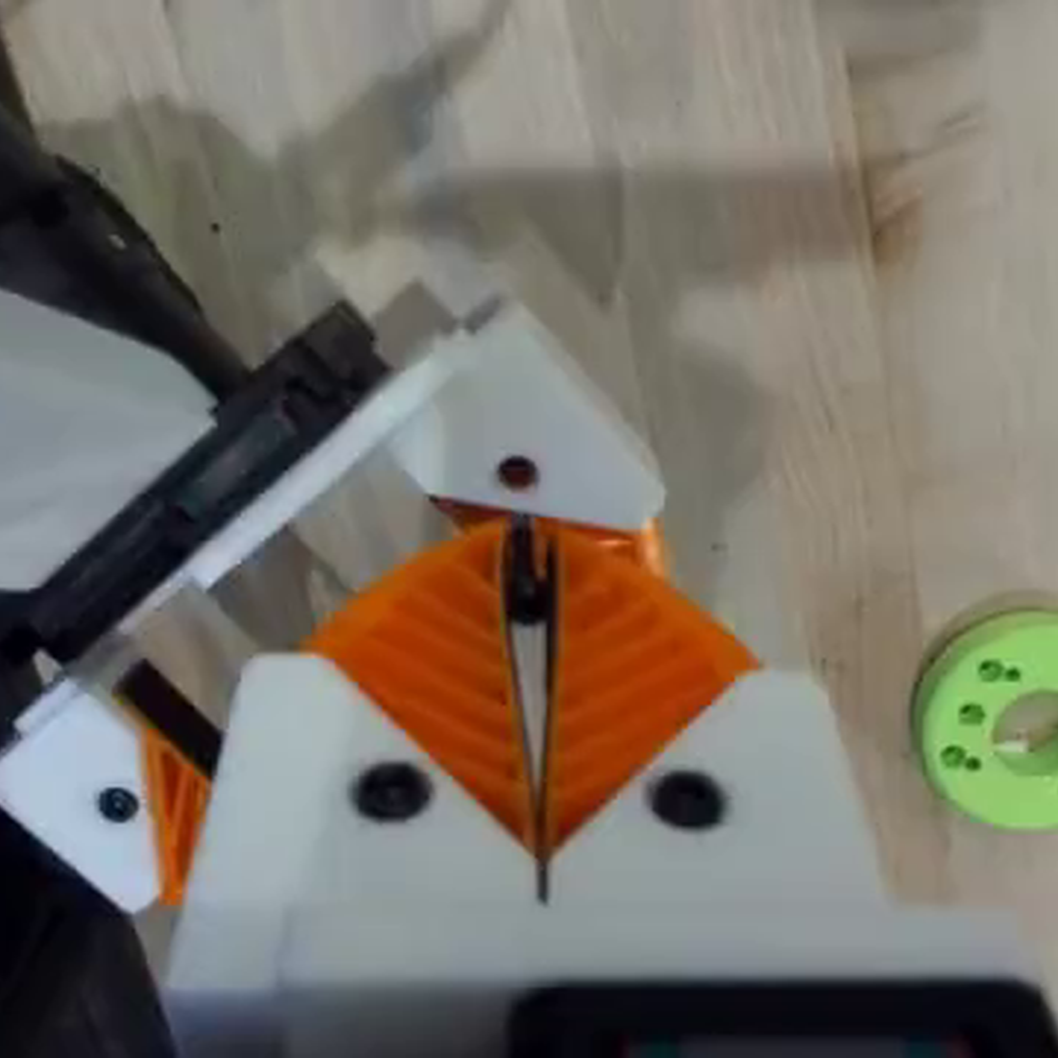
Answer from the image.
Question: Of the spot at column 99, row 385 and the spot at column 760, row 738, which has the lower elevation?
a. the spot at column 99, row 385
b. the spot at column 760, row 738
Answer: a.

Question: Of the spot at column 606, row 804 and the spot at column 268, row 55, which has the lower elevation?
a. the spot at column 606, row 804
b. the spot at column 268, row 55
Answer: b.

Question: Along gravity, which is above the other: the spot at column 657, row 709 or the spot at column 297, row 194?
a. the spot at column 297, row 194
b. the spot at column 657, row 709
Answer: b.

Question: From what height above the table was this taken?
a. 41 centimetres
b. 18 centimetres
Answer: a.

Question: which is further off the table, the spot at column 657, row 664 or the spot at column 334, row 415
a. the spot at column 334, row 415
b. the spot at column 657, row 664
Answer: b.

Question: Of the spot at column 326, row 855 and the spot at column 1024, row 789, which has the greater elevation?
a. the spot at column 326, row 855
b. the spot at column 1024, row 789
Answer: a.

